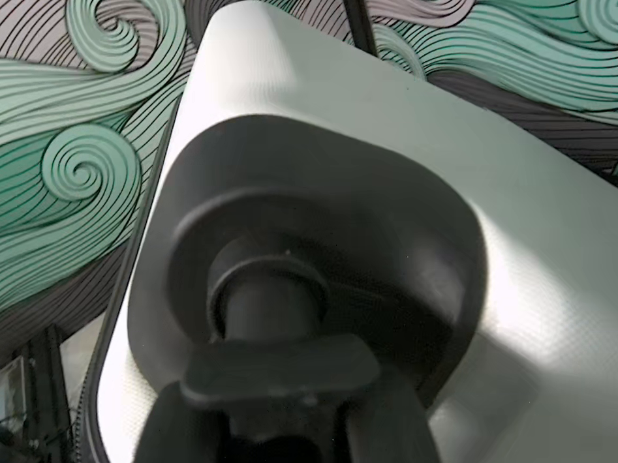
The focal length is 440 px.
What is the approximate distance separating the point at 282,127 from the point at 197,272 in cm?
4.3

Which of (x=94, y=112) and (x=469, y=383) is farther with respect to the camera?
(x=94, y=112)

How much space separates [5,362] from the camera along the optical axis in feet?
2.319

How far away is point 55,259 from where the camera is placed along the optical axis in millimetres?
683

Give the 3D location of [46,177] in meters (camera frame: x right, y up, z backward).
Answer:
(-0.393, 0.075, -0.626)

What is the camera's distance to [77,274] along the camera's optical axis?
715 mm

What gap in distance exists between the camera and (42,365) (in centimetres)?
63.3

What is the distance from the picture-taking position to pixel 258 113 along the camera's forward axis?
0.129 m

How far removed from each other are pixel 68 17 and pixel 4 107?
0.142 metres

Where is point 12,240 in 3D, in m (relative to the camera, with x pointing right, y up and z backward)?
(-0.451, -0.013, -0.632)

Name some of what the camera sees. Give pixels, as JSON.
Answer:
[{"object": "black wheel", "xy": [275, 366]}]

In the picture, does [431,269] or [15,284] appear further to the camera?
[15,284]

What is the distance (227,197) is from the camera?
0.105m

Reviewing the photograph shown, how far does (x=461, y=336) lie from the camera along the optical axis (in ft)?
0.411

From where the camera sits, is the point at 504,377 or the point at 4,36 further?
the point at 4,36

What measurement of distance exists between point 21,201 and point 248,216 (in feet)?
2.154

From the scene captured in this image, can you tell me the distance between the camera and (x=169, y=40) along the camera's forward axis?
2.144ft

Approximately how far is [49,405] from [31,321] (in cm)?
18.4
